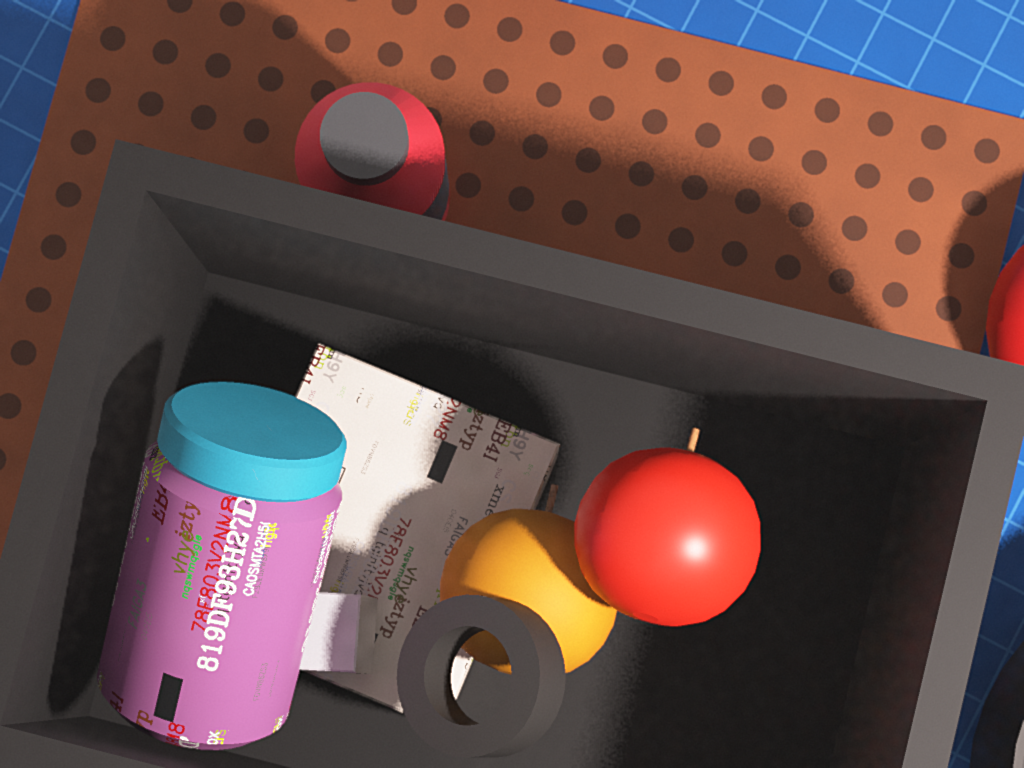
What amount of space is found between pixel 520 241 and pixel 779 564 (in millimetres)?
216

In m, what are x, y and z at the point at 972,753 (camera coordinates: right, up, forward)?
(0.172, -0.138, 0.951)

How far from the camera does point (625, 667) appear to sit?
95.3cm

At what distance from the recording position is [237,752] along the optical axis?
0.949 m

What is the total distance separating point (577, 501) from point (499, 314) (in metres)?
0.108

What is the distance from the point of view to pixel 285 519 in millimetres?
797

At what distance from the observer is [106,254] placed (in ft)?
2.630

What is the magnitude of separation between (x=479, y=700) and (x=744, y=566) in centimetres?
17.0

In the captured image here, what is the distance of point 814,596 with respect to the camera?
95.6 cm

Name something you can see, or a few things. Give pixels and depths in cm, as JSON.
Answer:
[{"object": "cube", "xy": [341, 634], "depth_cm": 86.5}, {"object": "jar", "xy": [222, 565], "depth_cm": 79.7}]

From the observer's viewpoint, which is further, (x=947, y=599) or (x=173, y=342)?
(x=173, y=342)

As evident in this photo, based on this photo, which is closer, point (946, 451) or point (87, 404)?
point (87, 404)

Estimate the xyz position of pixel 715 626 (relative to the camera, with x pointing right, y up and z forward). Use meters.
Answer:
(0.076, -0.091, 0.955)

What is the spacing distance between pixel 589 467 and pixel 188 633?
0.209 metres

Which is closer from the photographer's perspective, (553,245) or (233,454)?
(233,454)

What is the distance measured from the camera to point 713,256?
0.974m

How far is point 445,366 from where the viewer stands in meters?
0.966

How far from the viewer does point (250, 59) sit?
0.982 m
